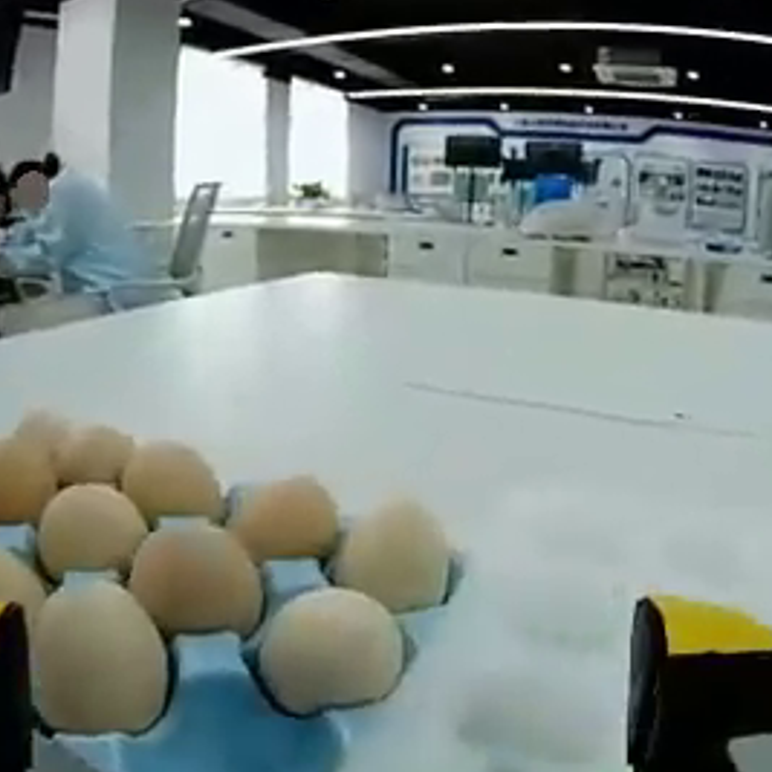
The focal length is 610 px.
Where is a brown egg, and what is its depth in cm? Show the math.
Position in the image: (166, 475)
Edge pixels: (122, 482), (218, 482)
Apparent span = 218 - 122 = 96 px
True span ≈ 3.6 cm
Depth = focal length · true span / apparent span = 610 · 3.6 / 96 = 22.9 cm
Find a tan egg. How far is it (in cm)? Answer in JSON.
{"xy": [192, 582], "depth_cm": 16.0}
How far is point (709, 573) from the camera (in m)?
0.197
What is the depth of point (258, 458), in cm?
34.3
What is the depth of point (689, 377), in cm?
50.9
